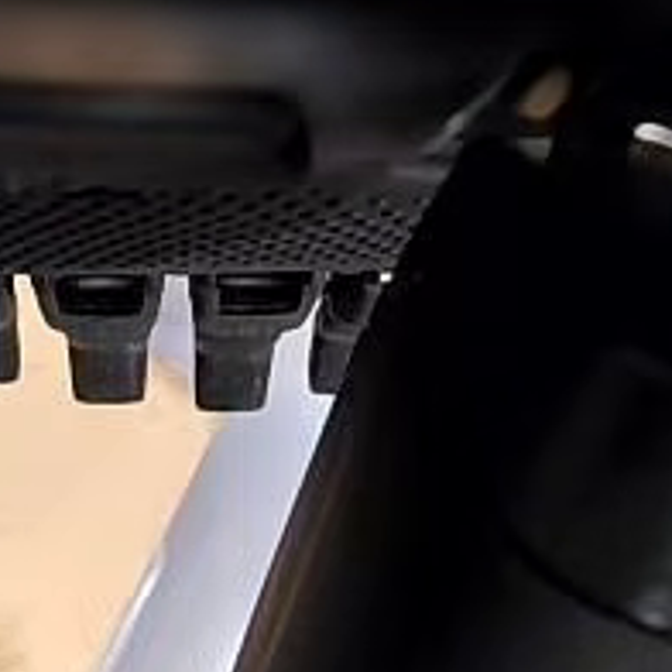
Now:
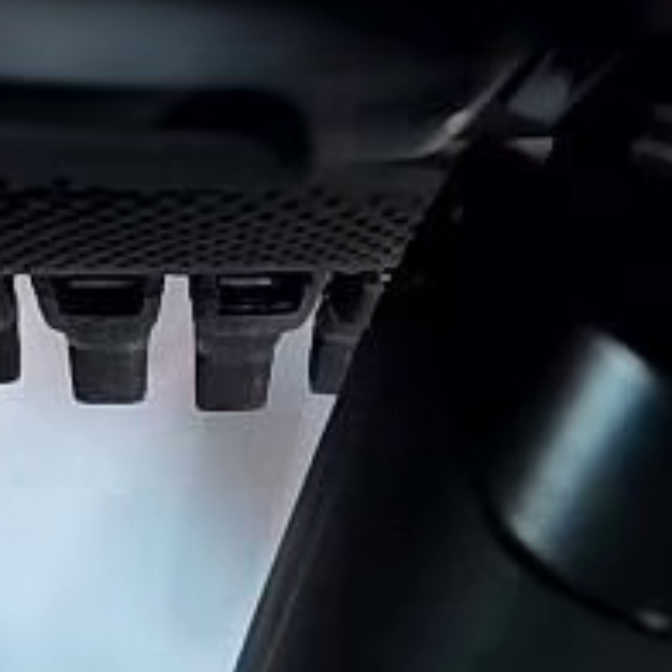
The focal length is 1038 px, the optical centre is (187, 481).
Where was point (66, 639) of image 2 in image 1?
out of view
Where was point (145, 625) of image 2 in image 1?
out of view
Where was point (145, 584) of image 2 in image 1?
out of view
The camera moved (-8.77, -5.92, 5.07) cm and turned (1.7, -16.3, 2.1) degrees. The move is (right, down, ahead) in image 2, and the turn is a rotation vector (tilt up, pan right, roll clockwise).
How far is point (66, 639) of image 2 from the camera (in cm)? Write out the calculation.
Match in image 1: out of view, so can't triangulate
Depth ≈ 34.7 cm
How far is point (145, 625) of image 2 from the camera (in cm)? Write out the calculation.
Match in image 1: out of view, so can't triangulate
Depth ≈ 32.0 cm
